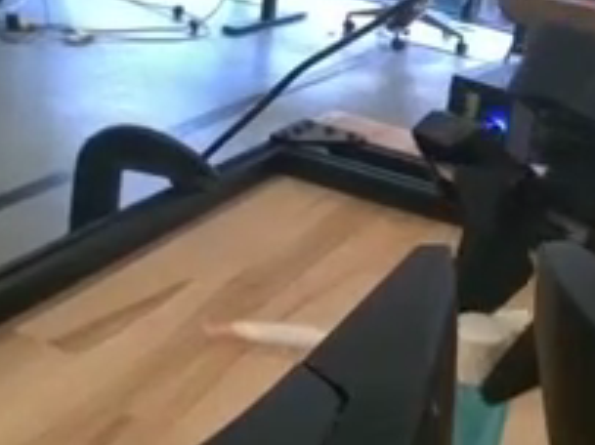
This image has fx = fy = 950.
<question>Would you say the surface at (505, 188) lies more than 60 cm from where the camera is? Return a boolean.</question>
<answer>false</answer>
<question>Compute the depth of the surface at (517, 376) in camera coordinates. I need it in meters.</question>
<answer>roughly 0.361 m</answer>
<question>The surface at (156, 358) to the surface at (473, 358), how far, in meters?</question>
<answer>roughly 0.192 m</answer>
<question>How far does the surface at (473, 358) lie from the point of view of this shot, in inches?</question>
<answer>roughly 14.5 in</answer>
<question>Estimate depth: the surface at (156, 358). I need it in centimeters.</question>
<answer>roughly 50.2 cm</answer>
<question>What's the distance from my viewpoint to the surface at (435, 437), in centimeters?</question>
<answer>roughly 7.2 cm</answer>
